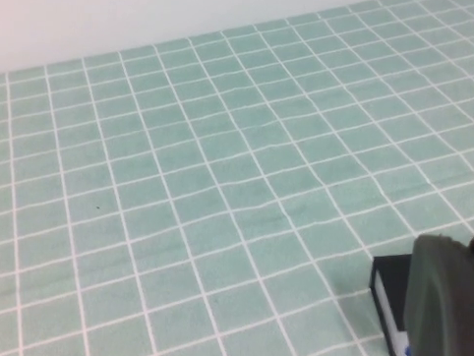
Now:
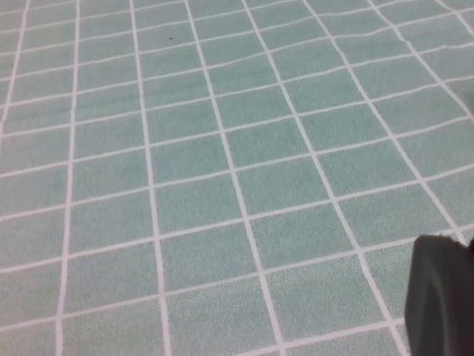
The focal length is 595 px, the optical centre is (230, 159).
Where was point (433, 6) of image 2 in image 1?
[308, 177]
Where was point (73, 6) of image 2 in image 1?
[7, 167]
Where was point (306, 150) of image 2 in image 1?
[212, 332]
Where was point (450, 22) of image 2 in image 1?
[321, 195]
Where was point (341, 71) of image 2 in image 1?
[239, 247]
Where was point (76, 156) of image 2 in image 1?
[24, 344]
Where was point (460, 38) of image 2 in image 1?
[328, 213]
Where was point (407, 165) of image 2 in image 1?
[287, 346]
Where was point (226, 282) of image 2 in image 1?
out of view
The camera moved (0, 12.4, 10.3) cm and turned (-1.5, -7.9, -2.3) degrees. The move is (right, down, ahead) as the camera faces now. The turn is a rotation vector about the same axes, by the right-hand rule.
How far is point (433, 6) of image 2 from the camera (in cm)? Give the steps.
Same point in image 1: (308, 177)
Lens distortion: small
Without the rotation = (308, 177) rotated by (1.5, 7.9, 2.3) degrees = (393, 167)
Parallax in y = 167 - 6 = 161 px
Pixels from centre = 167 - 159 = 8 px
Depth = (focal length * move down - pixels from centre * move ahead) / parallax = (595 * 12.4 - 8 * 10.3) / 161 = (7378 - 82.4) / 161 = 7295.6 / 161 = 45.3 cm
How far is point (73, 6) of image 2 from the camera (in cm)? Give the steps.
Same point in image 1: (7, 167)
Lens distortion: small
Without the rotation = (7, 167) rotated by (1.5, 7.9, 2.3) degrees = (97, 144)
Parallax in y = 144 - 6 = 138 px
Pixels from centre = 144 - 159 = -15 px
Depth = (focal length * move down - pixels from centre * move ahead) / parallax = (595 * 12.4 - (-15) * 10.3) / 138 = (7378 - (-154.5)) / 138 = 7532.5 / 138 = 54.6 cm
